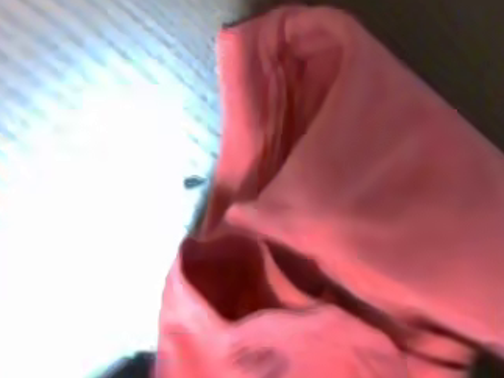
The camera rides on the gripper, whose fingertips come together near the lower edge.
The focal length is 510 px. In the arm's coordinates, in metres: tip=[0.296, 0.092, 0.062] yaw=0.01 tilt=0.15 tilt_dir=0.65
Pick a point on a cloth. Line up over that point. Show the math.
Cloth: pixel (381, 258)
Spot straight below the gripper: (288, 255)
Offset right in the picture ≈ 0.024 m
Offset up in the picture ≈ 0.003 m
Picture right, in the arm's axes = (cos(yaw), sin(yaw)) = (cos(0.01), sin(0.01)) = (1.000, 0.010)
Picture up, in the arm's axes = (-sin(yaw), cos(yaw)) = (-0.010, 1.000)
Move = offset right × picture right + offset up × picture up = 0.024 × (1.000, 0.010) + 0.003 × (-0.010, 1.000) = (0.024, 0.003) m
New position = tip + move = (0.296, 0.092) + (0.024, 0.003) = (0.320, 0.095) m
Length of the move = √(0.024² + 0.003²) = 0.024 m
Lined up before moving (within 0.02 m)? 0.024 ≥ 0.02, so no
